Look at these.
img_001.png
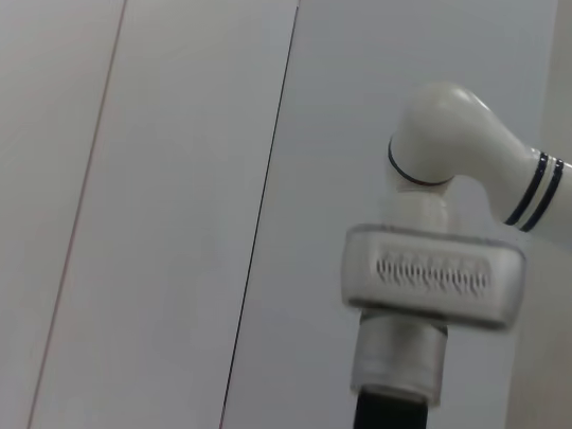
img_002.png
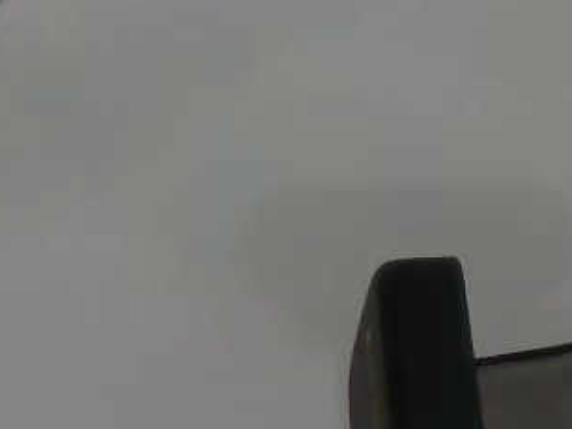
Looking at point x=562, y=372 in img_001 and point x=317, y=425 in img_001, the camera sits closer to point x=317, y=425 in img_001.
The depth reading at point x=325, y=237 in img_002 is 0.382 meters.
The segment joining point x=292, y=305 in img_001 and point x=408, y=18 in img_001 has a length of 0.488 meters.
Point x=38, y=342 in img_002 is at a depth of 0.373 meters.
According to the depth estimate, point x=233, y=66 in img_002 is 0.430 meters from the camera.
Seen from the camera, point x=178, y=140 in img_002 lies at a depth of 0.413 meters.
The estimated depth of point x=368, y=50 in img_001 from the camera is 1.028 meters.
